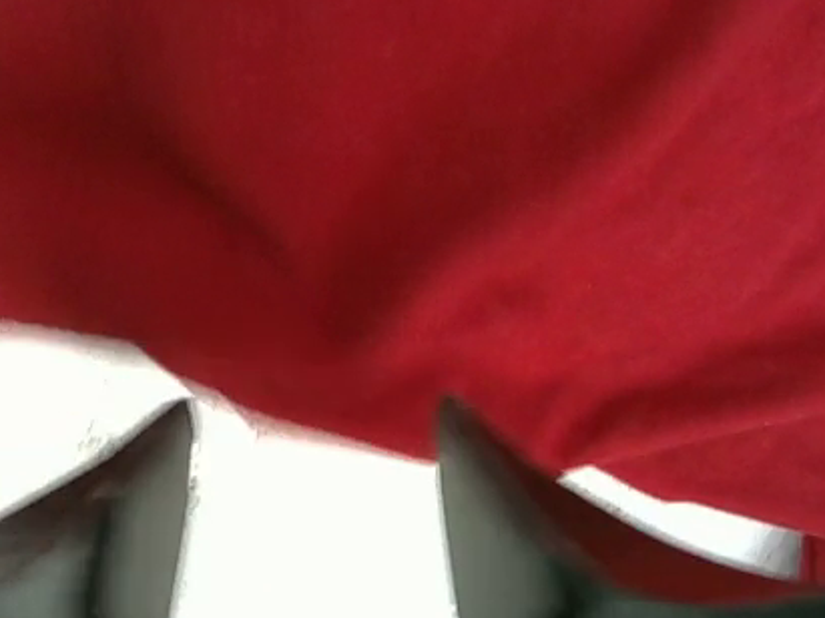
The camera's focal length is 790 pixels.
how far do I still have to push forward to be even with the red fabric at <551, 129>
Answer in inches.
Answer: 2.6 in
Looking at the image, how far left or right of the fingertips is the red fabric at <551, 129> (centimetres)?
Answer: 5.5 cm to the right
